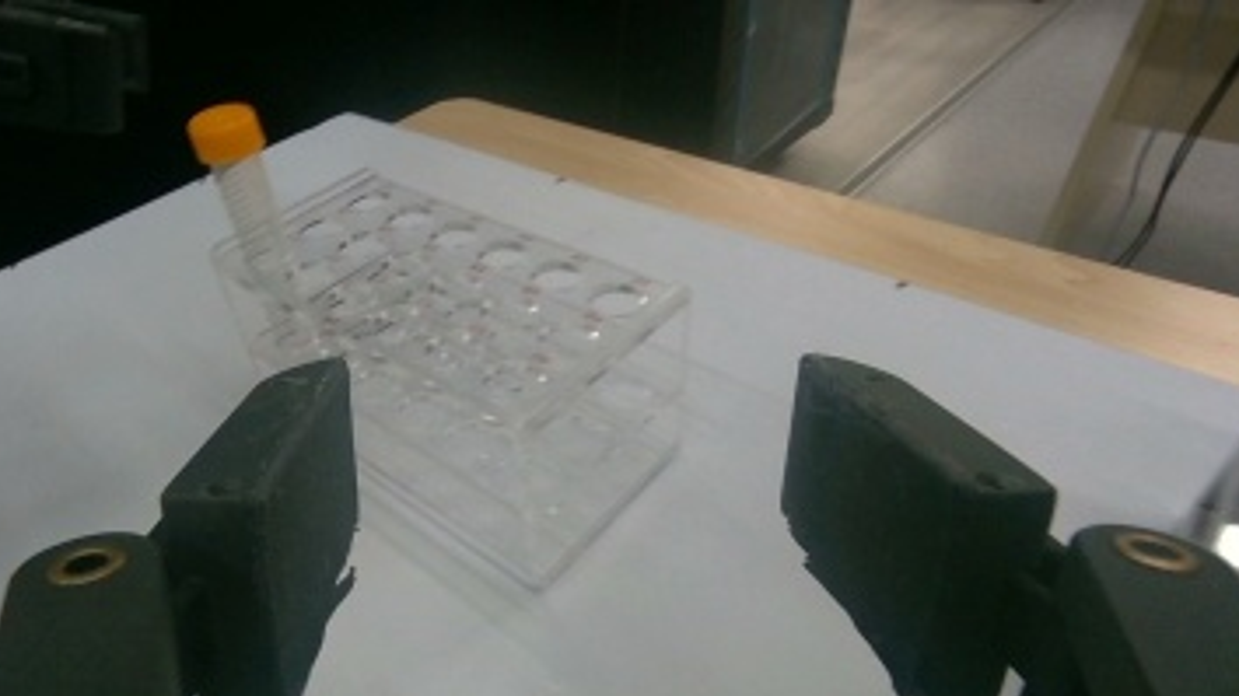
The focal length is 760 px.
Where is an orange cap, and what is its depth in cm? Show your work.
Position in the image: (225, 134)
Endpoints: (192, 144), (255, 123)
Apparent span = √((255 - 192)² + (144 - 123)²) = 66 px
True span ≈ 2.0 cm
Distance = focal length × true span / apparent span = 760 × 2.0 / 66 = 23.0 cm
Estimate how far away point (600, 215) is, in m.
0.415
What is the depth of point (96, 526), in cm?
28.1
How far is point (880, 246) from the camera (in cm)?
41.0
